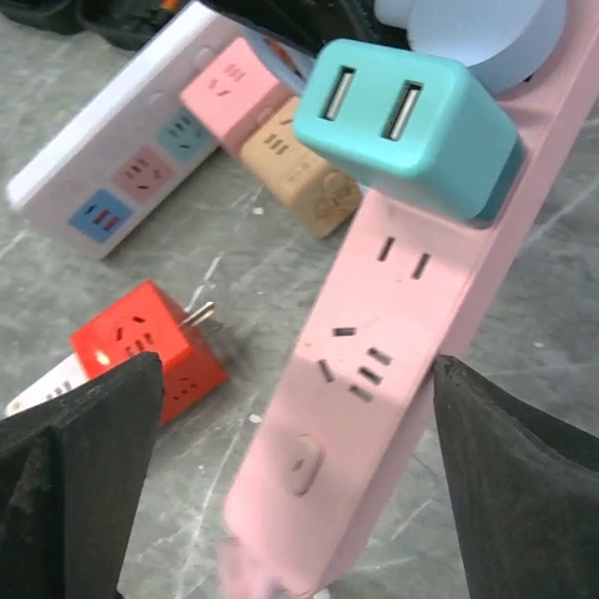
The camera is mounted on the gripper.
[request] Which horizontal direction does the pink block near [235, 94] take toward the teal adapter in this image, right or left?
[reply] right
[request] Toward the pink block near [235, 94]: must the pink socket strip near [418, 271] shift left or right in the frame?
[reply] left
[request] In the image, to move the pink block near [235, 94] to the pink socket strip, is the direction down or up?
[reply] down
